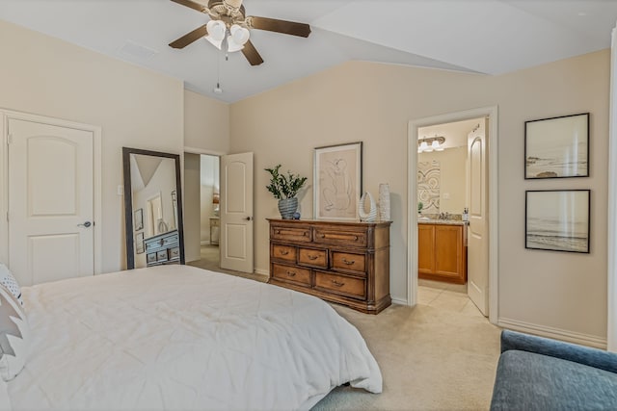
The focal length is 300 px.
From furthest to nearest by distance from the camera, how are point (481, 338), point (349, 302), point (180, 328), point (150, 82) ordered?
point (150, 82) → point (349, 302) → point (481, 338) → point (180, 328)

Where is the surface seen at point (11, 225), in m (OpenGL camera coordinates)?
(-2.91, -0.20, -2.98)

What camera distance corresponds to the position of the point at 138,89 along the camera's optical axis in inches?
154

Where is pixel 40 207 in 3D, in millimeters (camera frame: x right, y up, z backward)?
(-2785, -20, -3156)

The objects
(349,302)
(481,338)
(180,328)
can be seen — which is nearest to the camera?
(180,328)

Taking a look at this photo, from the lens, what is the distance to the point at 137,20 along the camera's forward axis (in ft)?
9.75

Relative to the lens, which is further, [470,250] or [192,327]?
[470,250]

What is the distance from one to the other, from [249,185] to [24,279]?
2.86 meters

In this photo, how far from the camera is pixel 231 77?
4.30m

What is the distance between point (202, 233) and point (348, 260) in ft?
20.4

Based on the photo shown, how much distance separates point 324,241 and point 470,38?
2369mm

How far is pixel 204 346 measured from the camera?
3.89ft

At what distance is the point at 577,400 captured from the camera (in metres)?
1.06

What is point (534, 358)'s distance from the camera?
1.35m

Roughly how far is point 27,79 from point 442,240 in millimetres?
5417

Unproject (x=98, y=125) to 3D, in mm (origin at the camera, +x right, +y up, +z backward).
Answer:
(-2459, 938, -3568)

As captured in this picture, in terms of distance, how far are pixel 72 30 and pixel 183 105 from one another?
1.56m

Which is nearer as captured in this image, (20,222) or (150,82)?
(20,222)

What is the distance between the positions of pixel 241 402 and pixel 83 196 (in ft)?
11.0

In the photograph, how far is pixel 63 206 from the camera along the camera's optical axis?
3307 millimetres

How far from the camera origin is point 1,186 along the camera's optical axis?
2.91 metres

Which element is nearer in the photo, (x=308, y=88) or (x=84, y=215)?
(x=84, y=215)

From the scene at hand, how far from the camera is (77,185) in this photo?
3.42 m
